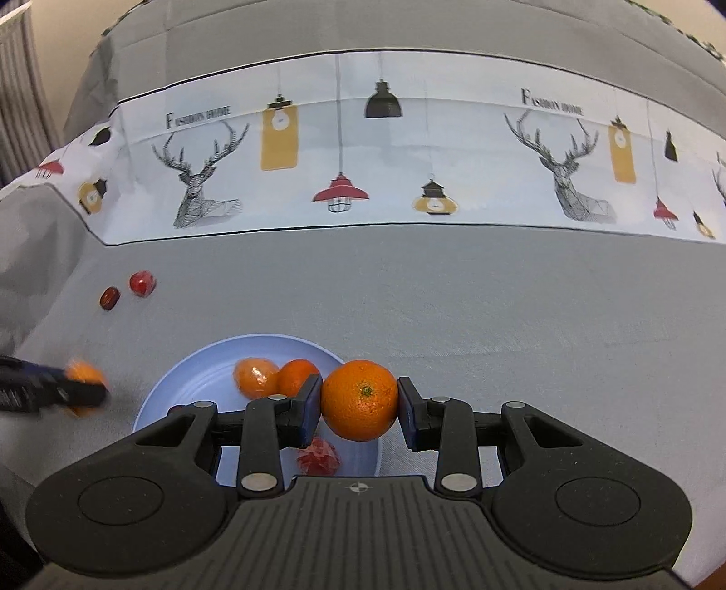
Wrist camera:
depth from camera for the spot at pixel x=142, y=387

11.0 inches

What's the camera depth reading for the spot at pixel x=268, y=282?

14.9 inches

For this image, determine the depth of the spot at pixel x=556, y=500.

1.8 inches

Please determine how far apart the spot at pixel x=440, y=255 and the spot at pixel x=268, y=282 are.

8.0 inches

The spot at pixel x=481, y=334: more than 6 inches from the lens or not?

yes

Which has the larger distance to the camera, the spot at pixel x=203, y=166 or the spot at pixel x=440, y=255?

the spot at pixel x=203, y=166

